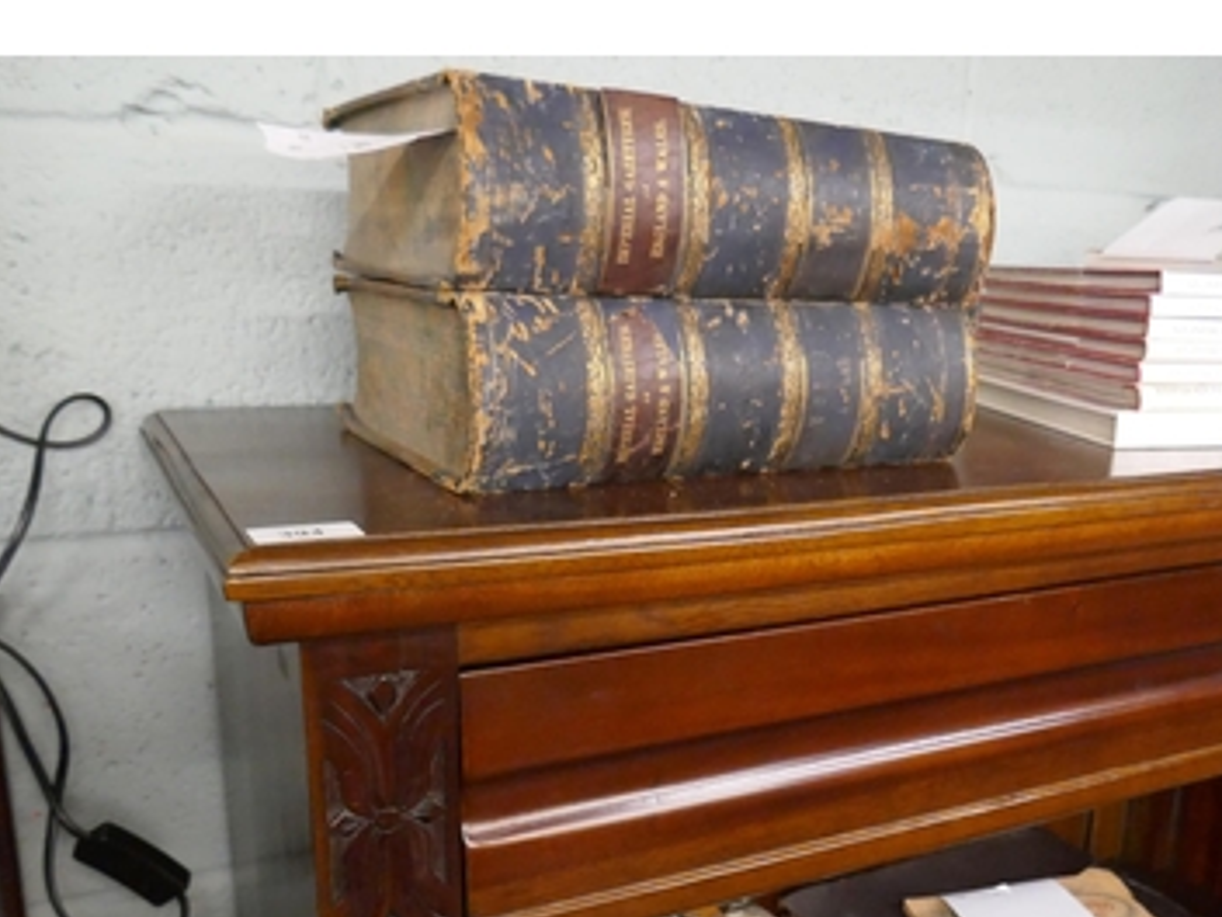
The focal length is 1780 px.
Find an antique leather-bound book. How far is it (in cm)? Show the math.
Pixel: (657, 196)
Opposite edges: (352, 175), (991, 224)
Apparent size = √((991 − 352)² + (224 − 175)²) = 641 px
Actual size ≈ 32.4 cm
Distance from the camera = focal length × actual size ÷ apparent size = 1780 × 32.4 ÷ 641 = 90.0 cm
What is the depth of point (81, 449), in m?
1.145
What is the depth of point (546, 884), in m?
0.907
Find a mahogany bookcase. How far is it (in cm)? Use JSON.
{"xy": [845, 752], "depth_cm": 97.6}
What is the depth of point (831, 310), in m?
0.959
